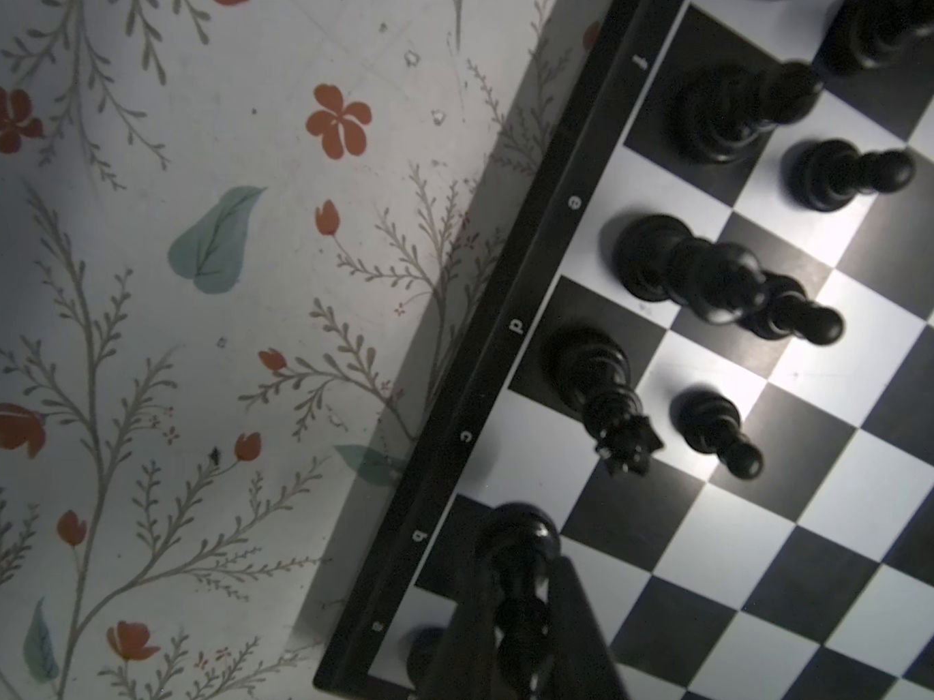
<question>Turn the image a quarter turn anticlockwise: which of the black pawn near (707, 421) or the black plastic chessman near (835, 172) is then nearer the right-hand edge?</question>
<answer>The black pawn</answer>
<question>Which side of the image centre has room free of the black plastic chessman, left or right?</question>
<answer>Left</answer>
